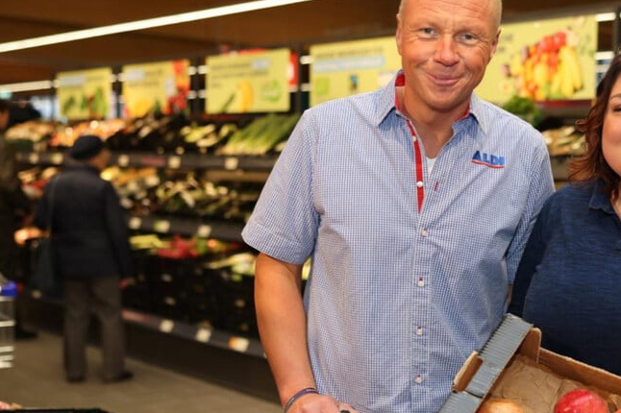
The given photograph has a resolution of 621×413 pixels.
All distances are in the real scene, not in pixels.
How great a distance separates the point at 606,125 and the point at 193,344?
5.48 meters

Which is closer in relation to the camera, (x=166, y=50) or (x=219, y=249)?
(x=219, y=249)

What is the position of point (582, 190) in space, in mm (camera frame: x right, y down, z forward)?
(565, -33, 1882)

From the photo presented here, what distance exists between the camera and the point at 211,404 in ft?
20.0

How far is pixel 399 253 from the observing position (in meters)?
1.95

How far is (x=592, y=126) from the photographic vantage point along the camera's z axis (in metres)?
1.89

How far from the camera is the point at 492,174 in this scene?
199cm

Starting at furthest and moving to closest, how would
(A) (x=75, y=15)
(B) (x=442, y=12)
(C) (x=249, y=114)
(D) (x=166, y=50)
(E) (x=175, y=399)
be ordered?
(D) (x=166, y=50) → (A) (x=75, y=15) → (C) (x=249, y=114) → (E) (x=175, y=399) → (B) (x=442, y=12)

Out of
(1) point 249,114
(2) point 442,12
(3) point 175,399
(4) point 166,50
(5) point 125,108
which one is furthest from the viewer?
(4) point 166,50

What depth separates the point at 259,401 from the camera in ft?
20.3

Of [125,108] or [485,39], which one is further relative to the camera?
[125,108]

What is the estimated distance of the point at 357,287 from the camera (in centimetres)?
195

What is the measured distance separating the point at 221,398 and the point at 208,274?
0.91 meters

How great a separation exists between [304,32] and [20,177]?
3999 millimetres

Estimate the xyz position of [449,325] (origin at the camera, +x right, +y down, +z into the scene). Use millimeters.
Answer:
(298, 255, 1946)

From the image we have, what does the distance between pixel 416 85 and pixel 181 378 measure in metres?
5.33

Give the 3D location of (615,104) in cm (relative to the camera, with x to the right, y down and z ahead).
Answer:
(59, -20, 174)

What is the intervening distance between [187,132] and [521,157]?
5.62m

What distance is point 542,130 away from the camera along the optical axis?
5150 mm

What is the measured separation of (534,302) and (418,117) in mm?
469

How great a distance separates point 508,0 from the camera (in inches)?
305

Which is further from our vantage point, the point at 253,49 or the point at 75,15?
the point at 75,15

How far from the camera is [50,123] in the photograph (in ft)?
33.4
